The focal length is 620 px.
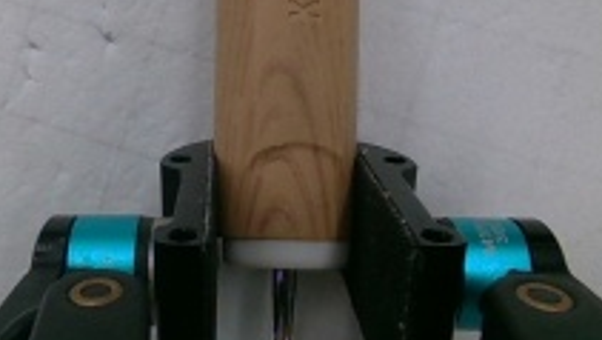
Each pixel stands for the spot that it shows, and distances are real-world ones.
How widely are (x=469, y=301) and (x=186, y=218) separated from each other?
0.04 metres

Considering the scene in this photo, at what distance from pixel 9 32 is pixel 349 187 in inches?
2.72

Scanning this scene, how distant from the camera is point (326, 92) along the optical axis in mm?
84

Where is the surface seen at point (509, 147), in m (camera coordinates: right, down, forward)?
(0.035, -0.004, 0.111)

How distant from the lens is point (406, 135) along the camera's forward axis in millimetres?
111

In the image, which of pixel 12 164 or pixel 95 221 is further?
pixel 12 164

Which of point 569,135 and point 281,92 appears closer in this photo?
point 281,92

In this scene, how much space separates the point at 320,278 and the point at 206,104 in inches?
1.46

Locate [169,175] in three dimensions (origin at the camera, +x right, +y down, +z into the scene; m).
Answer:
(-0.019, 0.001, 0.088)

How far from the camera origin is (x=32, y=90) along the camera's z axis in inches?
4.25

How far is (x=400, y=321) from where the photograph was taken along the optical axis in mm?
74

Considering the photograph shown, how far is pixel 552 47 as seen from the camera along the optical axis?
0.369 ft

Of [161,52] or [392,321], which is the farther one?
[161,52]

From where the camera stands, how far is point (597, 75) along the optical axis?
113 mm

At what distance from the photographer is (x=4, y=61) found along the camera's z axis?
10.8 centimetres

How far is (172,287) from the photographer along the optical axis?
70 mm

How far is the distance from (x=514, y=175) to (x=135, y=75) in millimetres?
69
